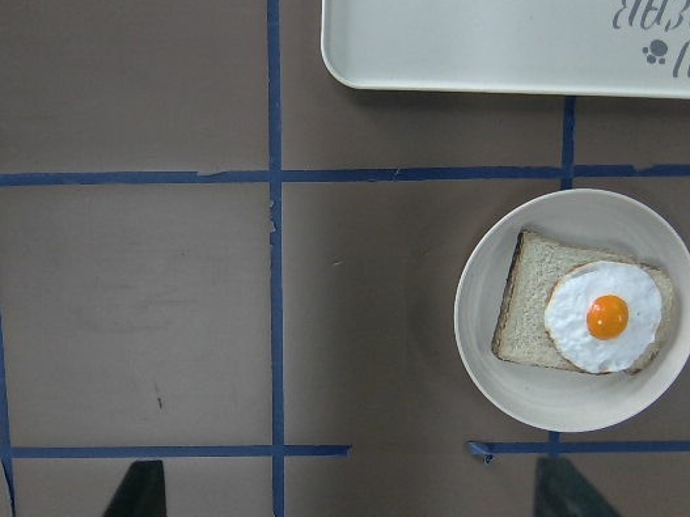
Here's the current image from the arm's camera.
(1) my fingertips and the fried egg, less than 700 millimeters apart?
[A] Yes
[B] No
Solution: [A] Yes
